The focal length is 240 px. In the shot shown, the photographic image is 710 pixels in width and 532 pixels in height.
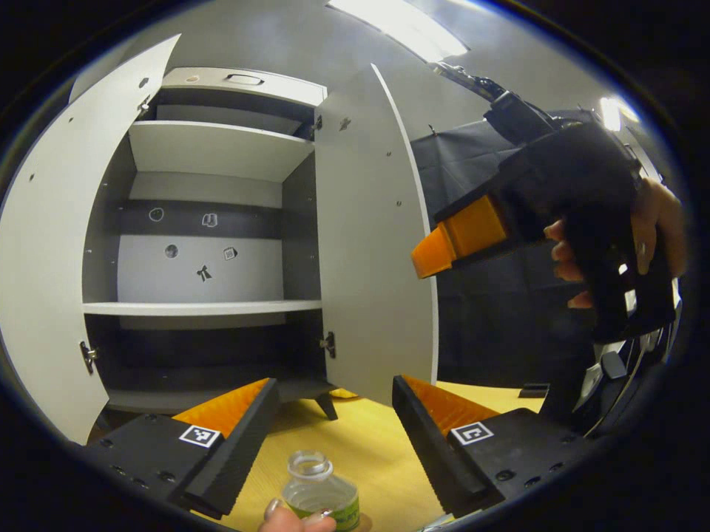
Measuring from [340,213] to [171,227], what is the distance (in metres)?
0.486

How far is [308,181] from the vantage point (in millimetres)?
576

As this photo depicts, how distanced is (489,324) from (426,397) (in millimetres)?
1034

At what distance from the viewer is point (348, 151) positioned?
1.347 ft

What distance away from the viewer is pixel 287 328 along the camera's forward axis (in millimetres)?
639

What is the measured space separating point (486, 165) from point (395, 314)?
3.760 ft

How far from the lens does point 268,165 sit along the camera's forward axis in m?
0.618

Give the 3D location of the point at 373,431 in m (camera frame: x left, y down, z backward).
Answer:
(-0.054, 0.418, -0.405)

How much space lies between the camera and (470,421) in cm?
7.5

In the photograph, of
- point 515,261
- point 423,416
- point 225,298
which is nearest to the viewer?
point 423,416

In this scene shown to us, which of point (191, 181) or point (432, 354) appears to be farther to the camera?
point (191, 181)

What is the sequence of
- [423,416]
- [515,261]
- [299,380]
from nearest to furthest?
[423,416], [299,380], [515,261]

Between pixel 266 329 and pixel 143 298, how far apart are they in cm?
37.5

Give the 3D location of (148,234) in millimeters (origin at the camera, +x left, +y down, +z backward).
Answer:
(562, -103, -461)

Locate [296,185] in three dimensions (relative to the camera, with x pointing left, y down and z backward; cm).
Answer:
(16.3, -26.7, -63.3)

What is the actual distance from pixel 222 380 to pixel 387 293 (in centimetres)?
44.6

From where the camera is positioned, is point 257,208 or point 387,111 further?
point 257,208

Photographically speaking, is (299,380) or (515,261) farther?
(515,261)

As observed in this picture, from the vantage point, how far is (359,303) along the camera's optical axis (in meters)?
0.381

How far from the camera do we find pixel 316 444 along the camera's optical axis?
35.2 centimetres

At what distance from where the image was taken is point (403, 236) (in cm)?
31.2

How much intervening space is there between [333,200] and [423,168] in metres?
1.055

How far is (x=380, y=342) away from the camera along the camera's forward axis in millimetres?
338
